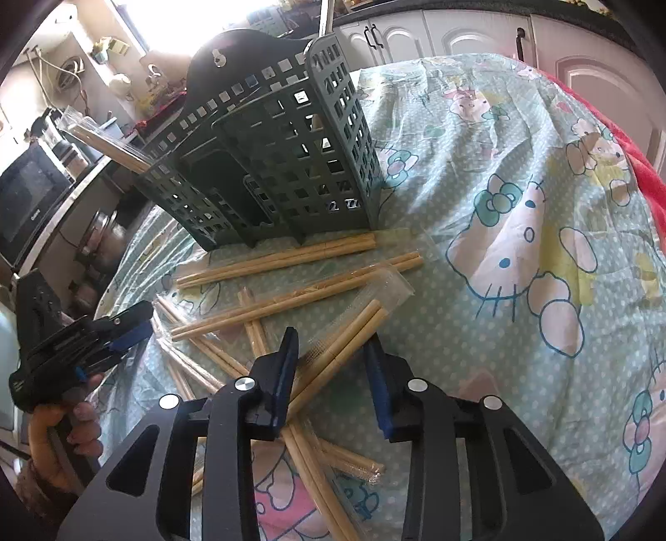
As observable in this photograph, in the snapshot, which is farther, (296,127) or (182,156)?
(182,156)

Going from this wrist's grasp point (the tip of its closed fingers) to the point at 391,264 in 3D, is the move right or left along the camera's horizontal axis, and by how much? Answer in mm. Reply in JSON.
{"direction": "right", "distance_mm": 33}

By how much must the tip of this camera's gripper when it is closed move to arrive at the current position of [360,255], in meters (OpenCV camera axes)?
(0.017, -0.048, 0.028)

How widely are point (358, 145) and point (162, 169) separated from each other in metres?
0.139

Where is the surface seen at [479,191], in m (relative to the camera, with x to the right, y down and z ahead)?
(0.101, -0.056, 0.146)

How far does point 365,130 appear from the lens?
15.4 centimetres

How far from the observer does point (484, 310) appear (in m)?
0.109

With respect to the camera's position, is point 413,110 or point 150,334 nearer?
point 150,334

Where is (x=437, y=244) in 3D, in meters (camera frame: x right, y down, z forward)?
(0.062, -0.017, 0.140)

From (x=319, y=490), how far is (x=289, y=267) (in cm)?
14.0

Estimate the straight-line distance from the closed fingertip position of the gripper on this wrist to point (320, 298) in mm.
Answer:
31

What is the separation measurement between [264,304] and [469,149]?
0.201m

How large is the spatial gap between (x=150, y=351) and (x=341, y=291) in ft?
0.639

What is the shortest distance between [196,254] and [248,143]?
157 millimetres

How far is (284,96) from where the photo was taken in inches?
3.73

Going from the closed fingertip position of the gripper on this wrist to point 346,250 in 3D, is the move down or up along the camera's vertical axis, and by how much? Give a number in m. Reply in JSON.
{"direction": "up", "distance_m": 0.051}

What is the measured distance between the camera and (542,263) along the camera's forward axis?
10.4 cm

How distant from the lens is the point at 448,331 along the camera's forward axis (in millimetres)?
113

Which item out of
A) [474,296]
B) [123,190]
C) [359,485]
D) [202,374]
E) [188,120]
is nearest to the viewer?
[359,485]

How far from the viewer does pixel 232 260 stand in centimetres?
21.0

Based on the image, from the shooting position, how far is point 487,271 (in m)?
0.118

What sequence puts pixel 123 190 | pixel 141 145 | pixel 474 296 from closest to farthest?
pixel 474 296 → pixel 141 145 → pixel 123 190

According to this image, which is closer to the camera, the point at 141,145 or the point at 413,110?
the point at 413,110

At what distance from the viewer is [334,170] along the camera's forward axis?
0.132 metres

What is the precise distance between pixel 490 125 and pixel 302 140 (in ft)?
0.641

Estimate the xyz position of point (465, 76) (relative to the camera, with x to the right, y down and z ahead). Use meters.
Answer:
(0.201, -0.295, 0.258)

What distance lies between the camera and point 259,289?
177mm
